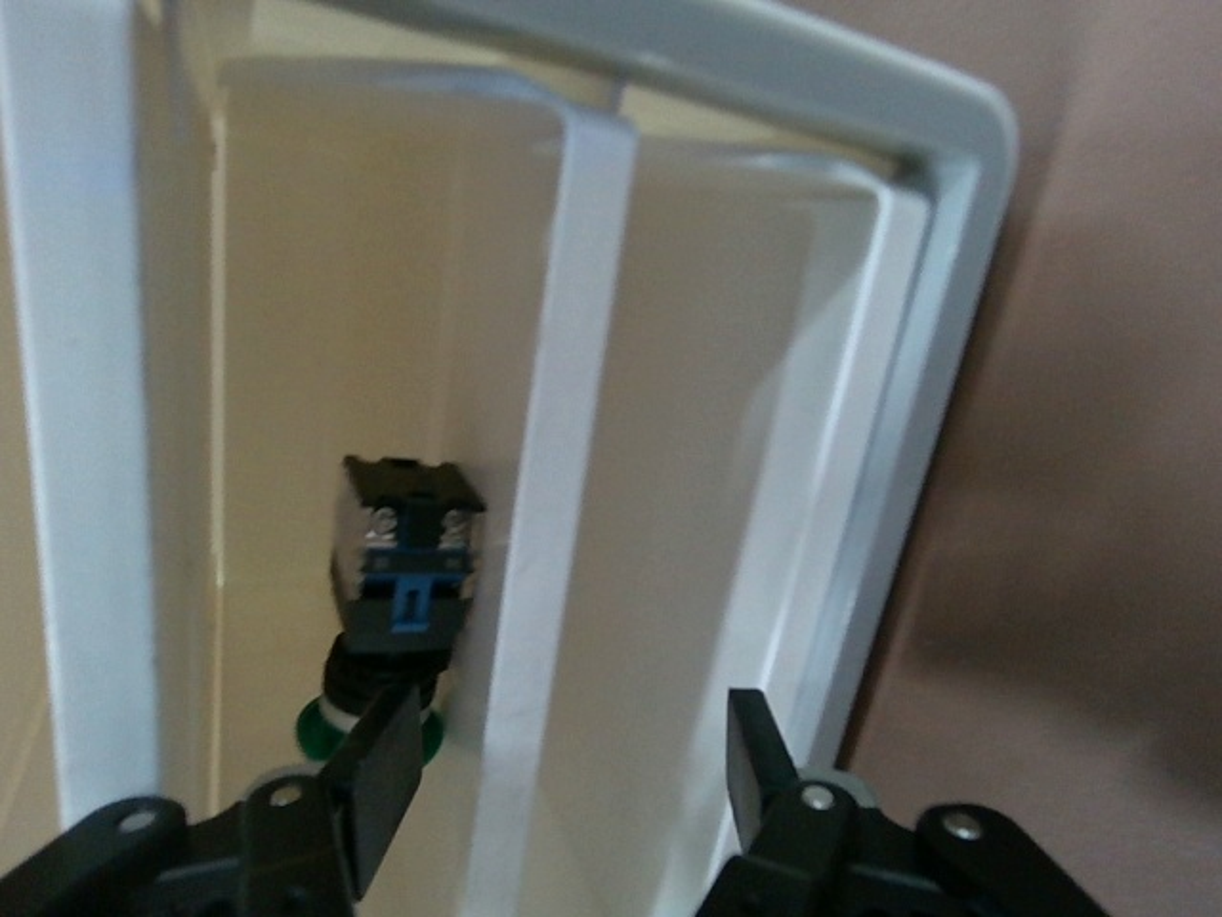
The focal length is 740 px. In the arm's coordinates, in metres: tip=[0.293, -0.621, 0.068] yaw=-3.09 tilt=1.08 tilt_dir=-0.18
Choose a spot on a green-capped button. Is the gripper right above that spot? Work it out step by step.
Green-capped button: at (398, 574)
Where the gripper would land: (570, 746)
Gap right in the picture ≈ -0.023 m
Gap up in the picture ≈ 0.038 m
Picture right, in the arm's axes = (cos(yaw), sin(yaw)) = (cos(-3.09), sin(-3.09)) = (-0.999, -0.052)
Picture up, in the arm's axes = (-sin(yaw), cos(yaw)) = (0.052, -0.999)
Move = gap right × picture right + gap up × picture up = -0.023 × (-0.999, -0.052) + 0.038 × (0.052, -0.999) = (0.025, -0.037) m
New position = tip + move = (0.293, -0.621) + (0.025, -0.037) = (0.318, -0.658) m
Distance to move = √(0.025² + (-0.037)²) = 0.045 m
Lined up (within 0.02 m)? 0.045 ≥ 0.02, so no
